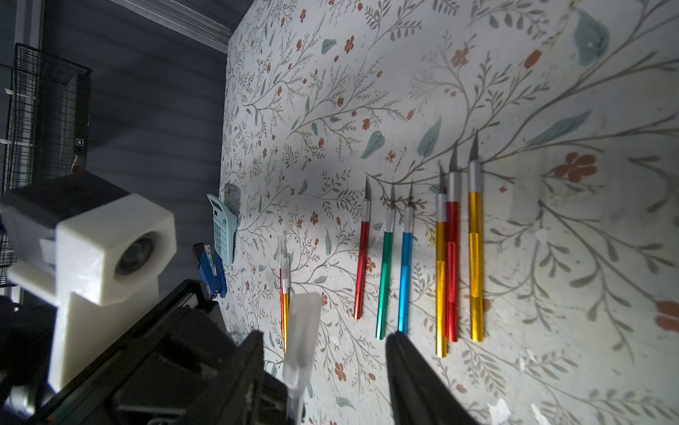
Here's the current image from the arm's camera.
**the depth at pixel column 432, row 215? Give it in mm.**
192 millimetres

**Let me know the depth of the calculator at column 222, row 228. Give it in mm.**
548 millimetres

**I'm wondering how far the calculator at column 222, row 228 is from pixel column 432, row 215. Give it in mm.**
485 millimetres

